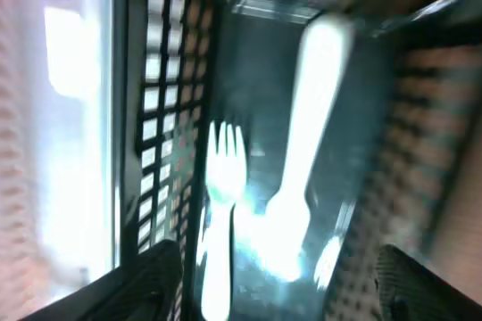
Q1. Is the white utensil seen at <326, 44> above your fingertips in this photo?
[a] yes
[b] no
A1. a

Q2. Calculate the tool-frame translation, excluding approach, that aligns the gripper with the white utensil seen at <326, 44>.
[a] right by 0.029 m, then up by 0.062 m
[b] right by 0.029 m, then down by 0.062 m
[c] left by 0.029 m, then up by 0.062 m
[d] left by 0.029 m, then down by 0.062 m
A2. a

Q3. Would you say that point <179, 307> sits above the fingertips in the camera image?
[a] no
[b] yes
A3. a

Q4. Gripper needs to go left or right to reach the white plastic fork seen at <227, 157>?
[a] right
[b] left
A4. b

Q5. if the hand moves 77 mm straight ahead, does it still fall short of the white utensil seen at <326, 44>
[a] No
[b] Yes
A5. b

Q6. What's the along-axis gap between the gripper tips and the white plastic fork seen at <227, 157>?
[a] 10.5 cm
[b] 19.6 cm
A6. a

